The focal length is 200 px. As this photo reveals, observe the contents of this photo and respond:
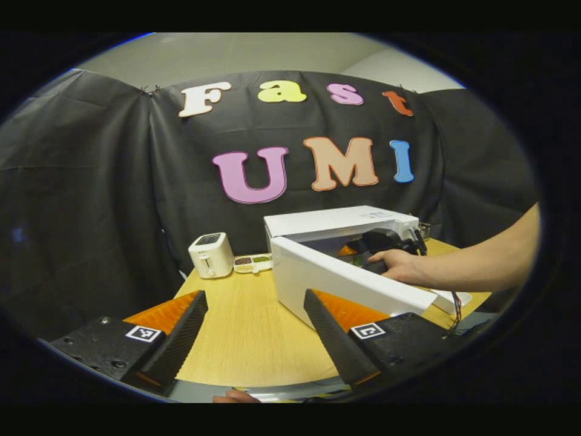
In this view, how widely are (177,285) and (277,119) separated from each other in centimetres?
94.4

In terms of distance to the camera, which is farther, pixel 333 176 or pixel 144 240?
pixel 333 176

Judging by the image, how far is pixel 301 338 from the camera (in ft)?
1.135

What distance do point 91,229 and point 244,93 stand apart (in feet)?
2.716

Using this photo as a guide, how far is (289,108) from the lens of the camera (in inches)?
27.30

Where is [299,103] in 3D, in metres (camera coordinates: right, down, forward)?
(0.067, -0.554, 0.694)

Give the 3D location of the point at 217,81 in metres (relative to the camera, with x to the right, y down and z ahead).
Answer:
(-0.273, -0.681, 0.593)

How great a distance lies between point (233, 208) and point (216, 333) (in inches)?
21.18

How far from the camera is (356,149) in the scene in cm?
78.6

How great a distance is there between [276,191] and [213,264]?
1.319 feet

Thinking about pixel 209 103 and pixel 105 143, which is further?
pixel 209 103

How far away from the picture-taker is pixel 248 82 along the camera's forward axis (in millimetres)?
624

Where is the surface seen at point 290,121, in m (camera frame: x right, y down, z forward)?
(0.019, -0.450, 0.709)

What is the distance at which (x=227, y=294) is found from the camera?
541 mm

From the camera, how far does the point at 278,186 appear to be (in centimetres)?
76.5

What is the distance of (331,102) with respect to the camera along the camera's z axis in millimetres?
712

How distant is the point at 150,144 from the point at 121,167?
18.5 cm

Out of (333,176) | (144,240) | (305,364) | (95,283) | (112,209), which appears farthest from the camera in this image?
(333,176)

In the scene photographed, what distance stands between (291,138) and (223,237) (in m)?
0.520

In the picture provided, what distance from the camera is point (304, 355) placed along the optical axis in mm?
292

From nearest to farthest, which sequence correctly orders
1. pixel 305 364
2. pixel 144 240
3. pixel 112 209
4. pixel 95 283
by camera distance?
pixel 305 364
pixel 95 283
pixel 112 209
pixel 144 240

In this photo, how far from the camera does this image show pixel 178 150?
0.642 meters

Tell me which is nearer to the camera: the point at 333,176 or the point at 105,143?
the point at 105,143
